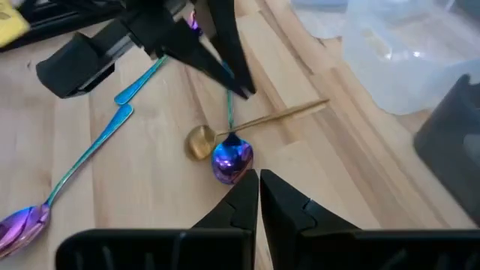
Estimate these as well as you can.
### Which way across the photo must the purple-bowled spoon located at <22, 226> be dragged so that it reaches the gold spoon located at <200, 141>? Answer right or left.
right

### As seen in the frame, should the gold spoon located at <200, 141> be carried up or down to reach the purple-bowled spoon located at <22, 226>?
down

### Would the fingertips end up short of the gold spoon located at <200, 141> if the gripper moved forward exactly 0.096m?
yes

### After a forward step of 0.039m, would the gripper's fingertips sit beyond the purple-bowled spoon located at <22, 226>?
no

